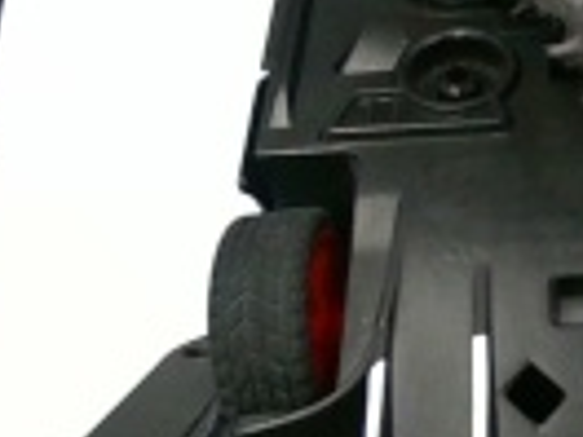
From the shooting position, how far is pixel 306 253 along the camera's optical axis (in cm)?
7.6

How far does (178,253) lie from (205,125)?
2.1 centimetres

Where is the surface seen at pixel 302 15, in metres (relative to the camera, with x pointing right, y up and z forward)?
(0.001, 0.018, 0.091)

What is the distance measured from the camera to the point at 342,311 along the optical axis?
78 mm

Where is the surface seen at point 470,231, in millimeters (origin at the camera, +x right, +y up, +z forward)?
(14, -1, 73)

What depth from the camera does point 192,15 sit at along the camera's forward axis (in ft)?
0.51

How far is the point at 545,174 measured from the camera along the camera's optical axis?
0.246 ft

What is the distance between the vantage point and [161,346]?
0.406 ft

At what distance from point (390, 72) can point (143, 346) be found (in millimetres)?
56

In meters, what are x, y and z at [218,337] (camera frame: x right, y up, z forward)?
(-0.005, -0.009, 0.074)

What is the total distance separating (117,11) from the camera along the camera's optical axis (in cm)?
16.1

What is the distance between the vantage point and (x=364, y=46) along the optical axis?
8.8cm

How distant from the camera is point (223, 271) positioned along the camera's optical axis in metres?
0.08

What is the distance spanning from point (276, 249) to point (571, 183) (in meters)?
0.02

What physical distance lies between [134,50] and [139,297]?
0.143ft

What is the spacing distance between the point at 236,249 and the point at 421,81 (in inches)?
0.86

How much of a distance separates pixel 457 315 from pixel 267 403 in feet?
0.05

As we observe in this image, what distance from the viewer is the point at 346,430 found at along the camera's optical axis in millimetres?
68
